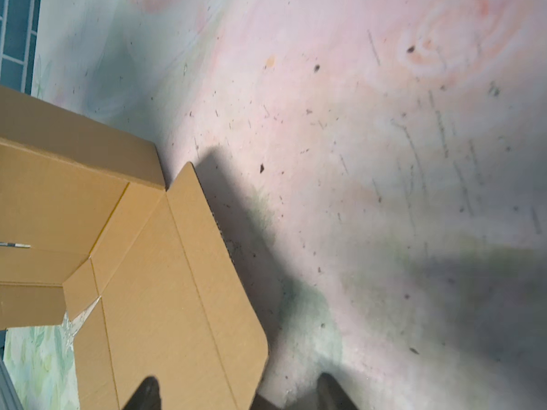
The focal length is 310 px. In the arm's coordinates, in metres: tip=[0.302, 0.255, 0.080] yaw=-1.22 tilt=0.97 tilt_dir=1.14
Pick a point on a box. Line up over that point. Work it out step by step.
Box: pixel (22, 215)
Spot straight below the gripper: (335, 350)
Gap right in the image: about -0.235 m
Gap up in the image: about 0.074 m
Image right, in the arm's axes = (cos(yaw), sin(yaw)) = (cos(-1.22), sin(-1.22)) = (0.344, -0.939)
Image up, in the arm's axes = (-sin(yaw), cos(yaw)) = (0.939, 0.344)
Move = gap right * image right + gap up * image up = -0.235 * (0.344, -0.939) + 0.074 * (0.939, 0.344) = (-0.011, 0.246) m
Target = tip + move = (0.302, 0.255) + (-0.011, 0.246) = (0.291, 0.501) m
Distance to move = sqrt((-0.011)^2 + 0.246^2) = 0.246 m
Lined up to begin with (within 0.02 m)? 0.246 >= 0.02, so no
